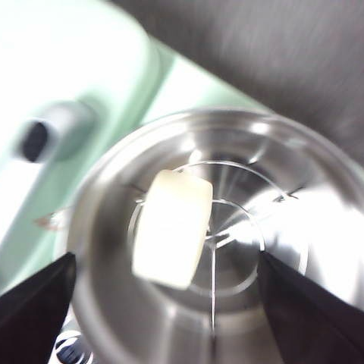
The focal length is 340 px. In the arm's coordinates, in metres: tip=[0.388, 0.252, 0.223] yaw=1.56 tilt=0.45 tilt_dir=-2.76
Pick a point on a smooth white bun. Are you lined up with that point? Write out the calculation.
Smooth white bun: at (171, 228)
Where the gripper would land: (185, 242)
Gap right in the picture ≈ -0.007 m
Gap up in the picture ≈ 0.007 m
Picture right, in the arm's axes = (cos(yaw), sin(yaw)) = (cos(1.56), sin(1.56)) = (0.011, 1.000)
Picture up, in the arm's axes = (-sin(yaw), cos(yaw)) = (-1.000, 0.011)
Move = gap right × picture right + gap up × picture up = -0.007 × (0.011, 1.000) + 0.007 × (-1.000, 0.011) = (-0.007, -0.007) m
Goal = tip + move = (0.388, 0.252) + (-0.007, -0.007) = (0.381, 0.245) m
Distance to move = √((-0.007)² + (-0.007)²) = 0.010 m
Lined up (within 0.02 m)? 0.010 < 0.02, so yes
